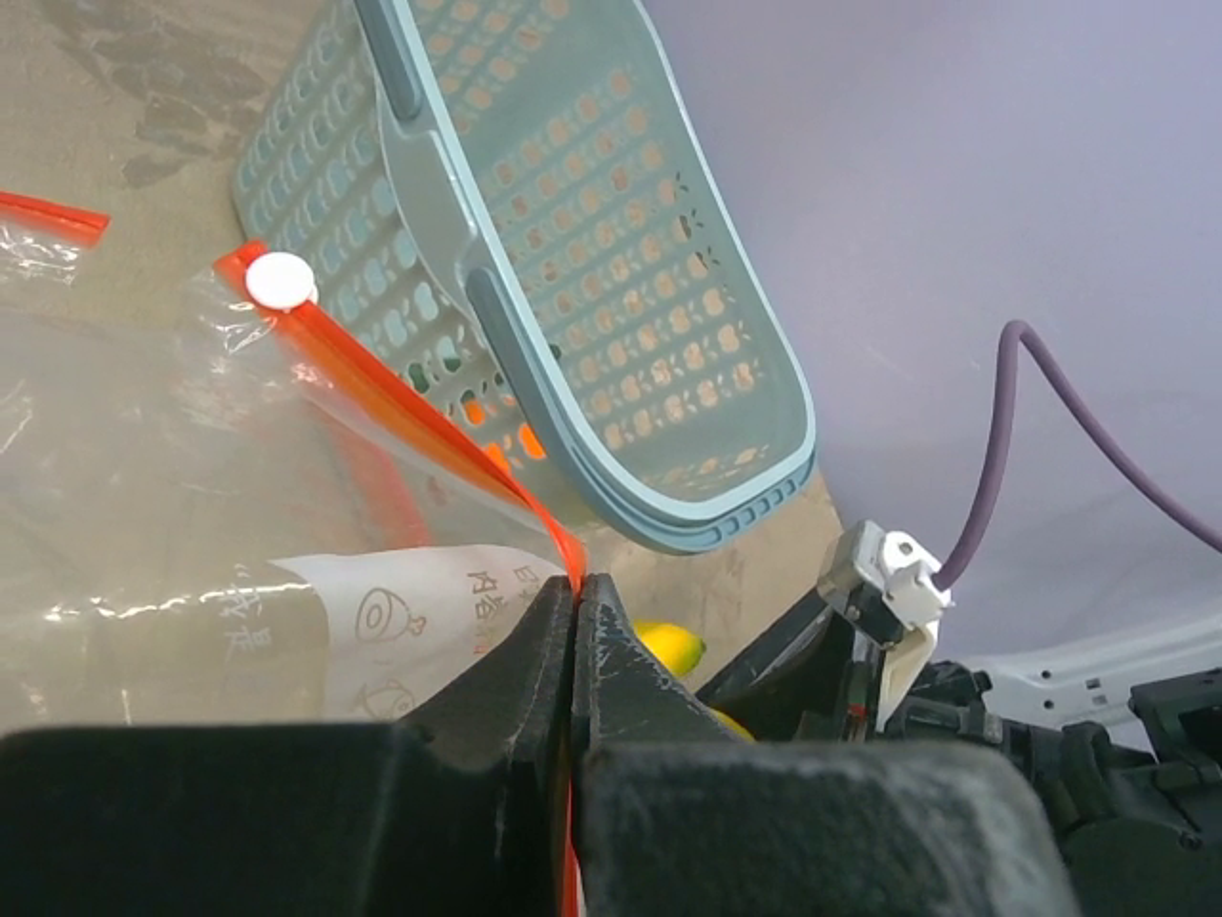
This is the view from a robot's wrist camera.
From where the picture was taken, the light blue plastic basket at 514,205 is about 18 inches away.
